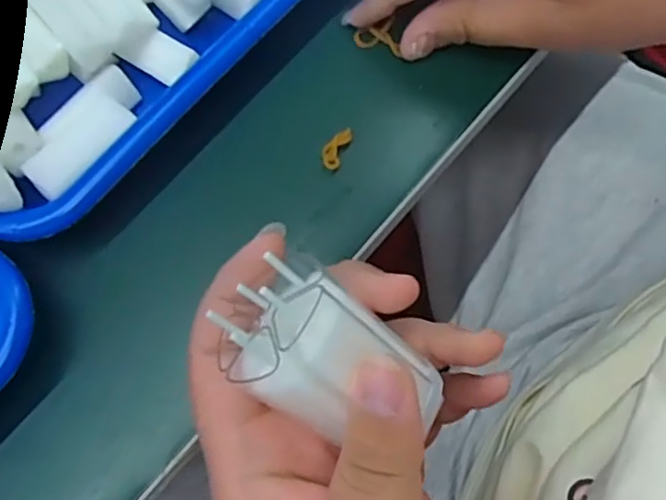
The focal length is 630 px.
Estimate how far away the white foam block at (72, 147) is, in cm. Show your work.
Endpoints: (117, 101), (34, 186)
Actual size: about 4.5 cm
Size in pixels = sqrt((117 - 34)^2 + (186 - 101)^2) = 119 px
Distance from the camera = focal length * actual size / size in pixels = 630 * 4.5 / 119 = 23.8 cm
